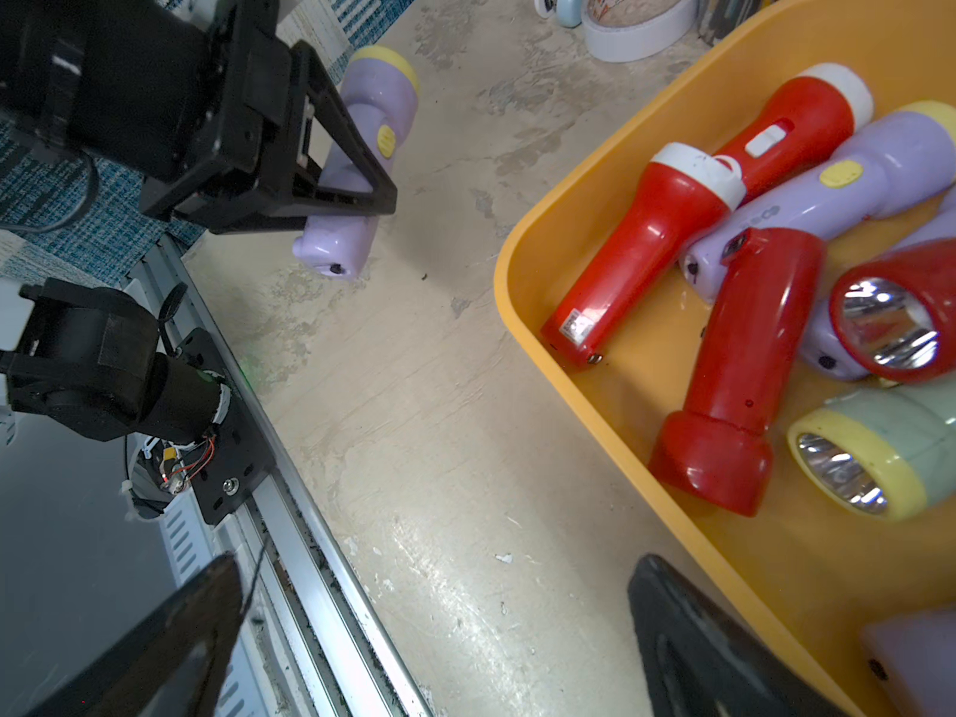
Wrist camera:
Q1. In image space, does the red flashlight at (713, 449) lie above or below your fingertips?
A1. In the image, the red flashlight at (713, 449) is above the fingertips.

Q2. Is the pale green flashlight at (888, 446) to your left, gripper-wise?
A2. Nope.

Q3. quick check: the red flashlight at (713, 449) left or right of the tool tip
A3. The answer is right.

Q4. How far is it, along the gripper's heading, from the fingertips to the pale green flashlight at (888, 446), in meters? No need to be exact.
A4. About 0.06 meters along the axis.

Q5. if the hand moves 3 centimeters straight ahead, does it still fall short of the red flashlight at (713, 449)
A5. Yep.

